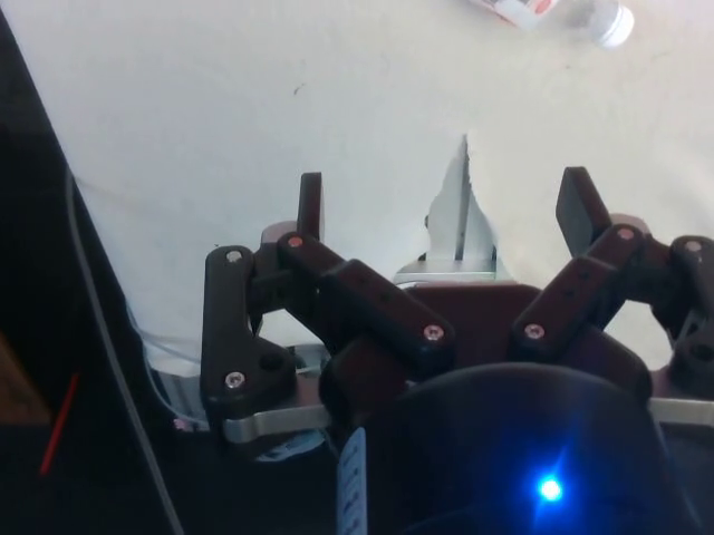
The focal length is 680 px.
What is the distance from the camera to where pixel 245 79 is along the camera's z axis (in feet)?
1.92

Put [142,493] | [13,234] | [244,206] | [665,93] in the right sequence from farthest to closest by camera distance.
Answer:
[13,234] → [142,493] → [244,206] → [665,93]

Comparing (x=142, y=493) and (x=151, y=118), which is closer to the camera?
(x=151, y=118)

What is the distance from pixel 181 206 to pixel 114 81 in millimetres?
142

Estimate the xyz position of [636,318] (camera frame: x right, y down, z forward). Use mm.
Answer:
(325, 45, 801)

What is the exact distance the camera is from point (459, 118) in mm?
609

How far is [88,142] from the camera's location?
63.6cm

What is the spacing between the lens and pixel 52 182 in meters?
1.42

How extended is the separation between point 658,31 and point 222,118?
14.67 inches

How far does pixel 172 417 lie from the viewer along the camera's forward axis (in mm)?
1013

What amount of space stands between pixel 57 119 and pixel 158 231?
148 mm

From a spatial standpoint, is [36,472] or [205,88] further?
[36,472]

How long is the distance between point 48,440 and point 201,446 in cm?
24.6

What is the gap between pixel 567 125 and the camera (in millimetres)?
612

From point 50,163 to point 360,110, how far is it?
107.6cm

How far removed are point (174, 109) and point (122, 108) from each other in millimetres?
46

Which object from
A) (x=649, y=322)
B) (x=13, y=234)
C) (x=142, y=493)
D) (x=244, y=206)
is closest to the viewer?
(x=244, y=206)

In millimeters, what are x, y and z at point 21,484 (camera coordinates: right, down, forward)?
(-509, 309, 1033)

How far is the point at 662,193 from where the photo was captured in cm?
66.7

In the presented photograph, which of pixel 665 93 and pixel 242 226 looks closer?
pixel 665 93

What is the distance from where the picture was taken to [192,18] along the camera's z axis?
54.6 cm

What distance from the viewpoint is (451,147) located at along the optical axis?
24.83 inches

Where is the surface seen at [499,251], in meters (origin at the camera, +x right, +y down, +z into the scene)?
(0.143, -0.029, 0.691)
